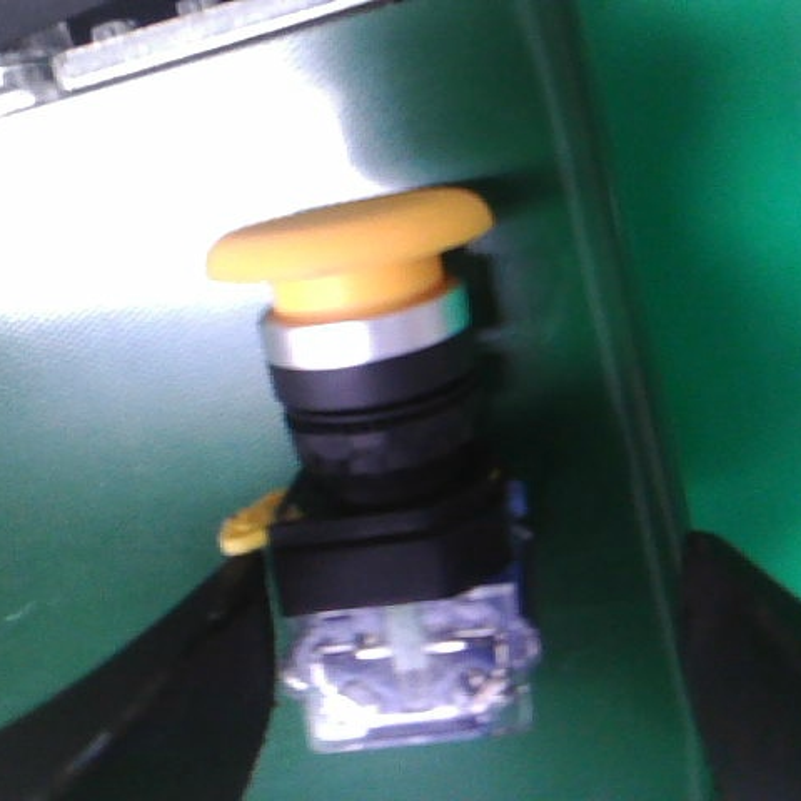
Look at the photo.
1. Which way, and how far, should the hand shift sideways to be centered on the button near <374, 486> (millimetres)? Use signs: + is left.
+16
